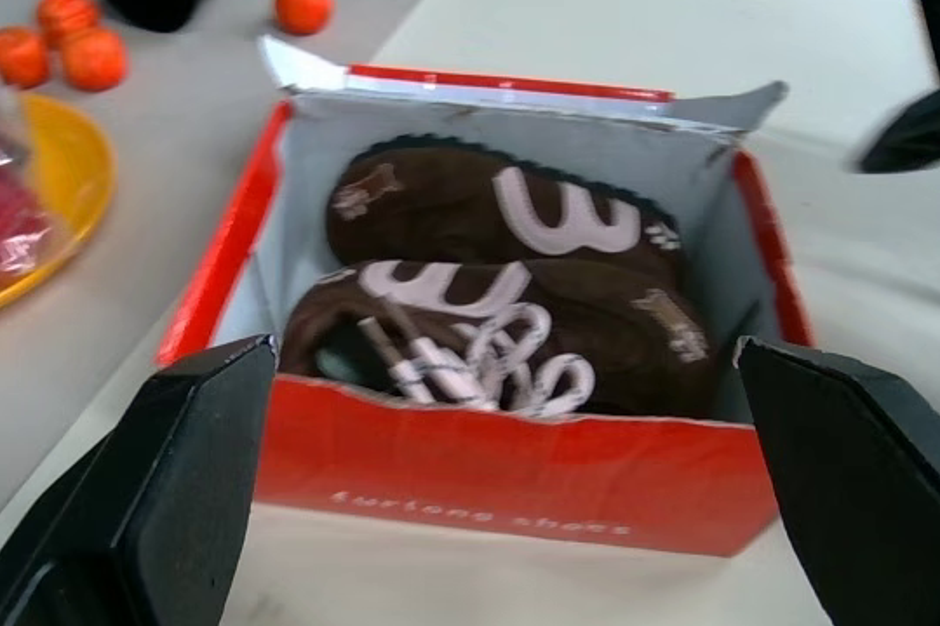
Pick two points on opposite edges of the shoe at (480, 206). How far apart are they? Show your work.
True size ≈ 14.8 cm
Edges: (331, 196), (675, 220)
Size in pixels = √((675 − 331)² + (220 − 196)²) = 345 px
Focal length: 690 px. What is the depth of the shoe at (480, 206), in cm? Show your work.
Distance from the camera = focal length × true size ÷ size in pixels = 690 × 14.8 ÷ 345 = 29.6 cm
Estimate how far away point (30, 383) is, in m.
0.29
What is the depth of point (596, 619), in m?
0.23
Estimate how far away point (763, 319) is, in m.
0.25
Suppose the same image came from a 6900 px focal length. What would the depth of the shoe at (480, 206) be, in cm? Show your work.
Distance from the camera = focal length × true size ÷ size in pixels = 6900 × 14.8 ÷ 345 = 296.0 cm
